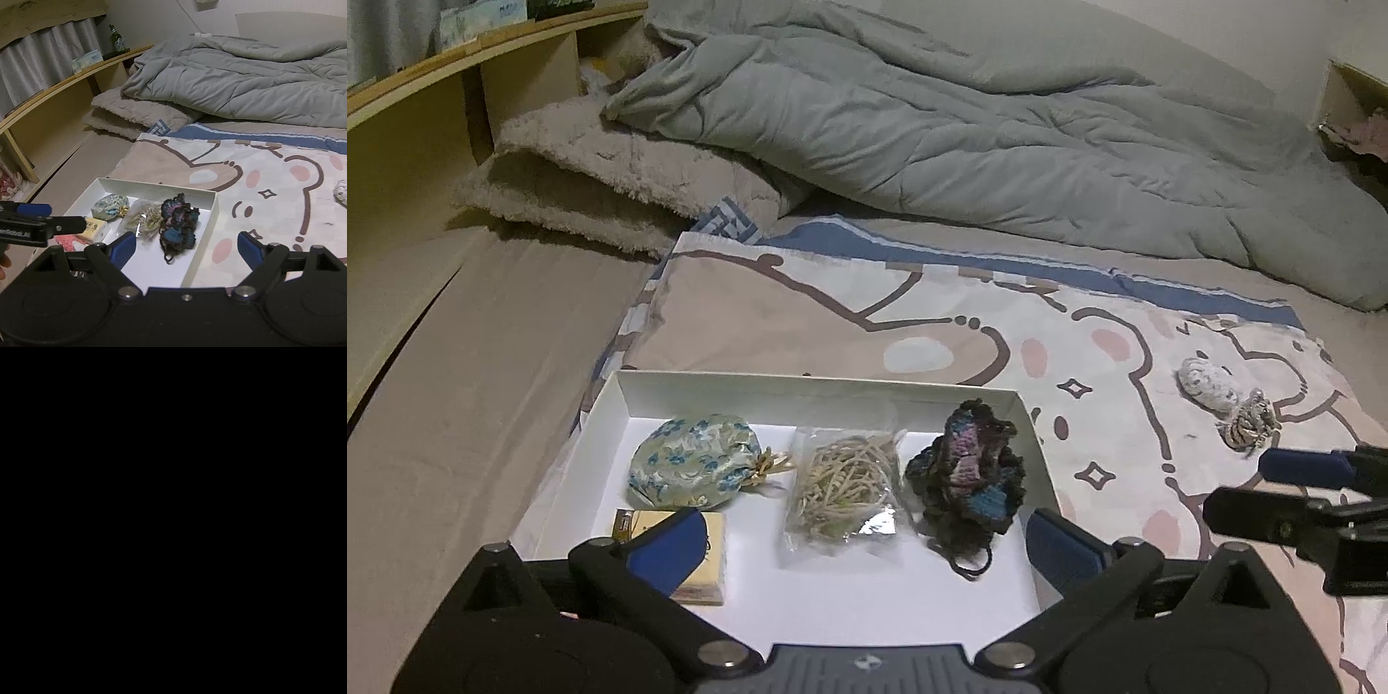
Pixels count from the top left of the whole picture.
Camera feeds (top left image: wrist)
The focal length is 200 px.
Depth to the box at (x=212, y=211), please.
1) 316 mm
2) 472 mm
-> 1
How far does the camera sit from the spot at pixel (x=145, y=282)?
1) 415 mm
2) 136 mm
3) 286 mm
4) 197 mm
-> 3
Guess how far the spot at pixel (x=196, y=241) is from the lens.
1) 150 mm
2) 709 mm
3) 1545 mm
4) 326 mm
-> 4
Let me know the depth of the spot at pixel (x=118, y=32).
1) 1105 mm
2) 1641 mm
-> 1
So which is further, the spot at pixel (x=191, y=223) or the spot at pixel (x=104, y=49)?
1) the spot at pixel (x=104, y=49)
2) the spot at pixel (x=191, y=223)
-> 1
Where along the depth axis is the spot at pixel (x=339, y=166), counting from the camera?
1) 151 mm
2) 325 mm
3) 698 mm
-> 2
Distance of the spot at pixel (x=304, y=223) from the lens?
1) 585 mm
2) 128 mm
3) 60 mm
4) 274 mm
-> 4
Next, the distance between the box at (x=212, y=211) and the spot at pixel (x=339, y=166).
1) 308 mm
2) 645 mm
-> 1
